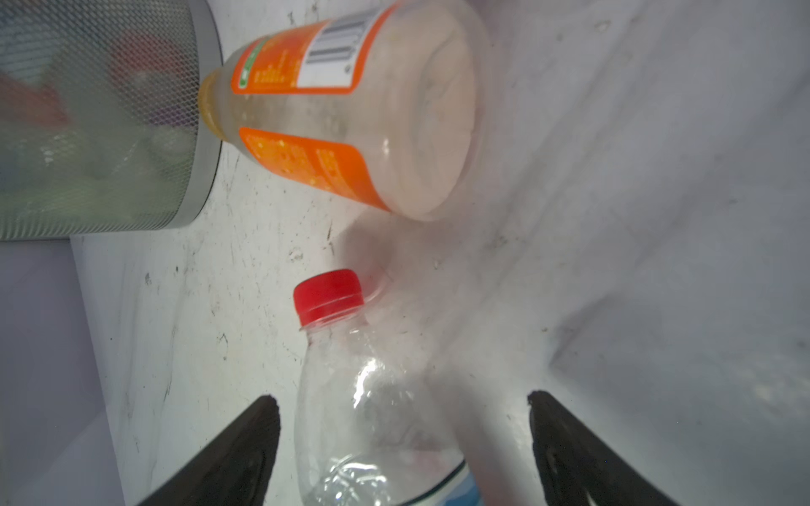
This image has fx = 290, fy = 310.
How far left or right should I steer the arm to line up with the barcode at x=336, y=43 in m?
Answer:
left 0.015 metres
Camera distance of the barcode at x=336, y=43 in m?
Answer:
about 0.074 metres
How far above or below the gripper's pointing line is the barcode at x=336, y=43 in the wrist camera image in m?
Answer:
up 0.098 metres
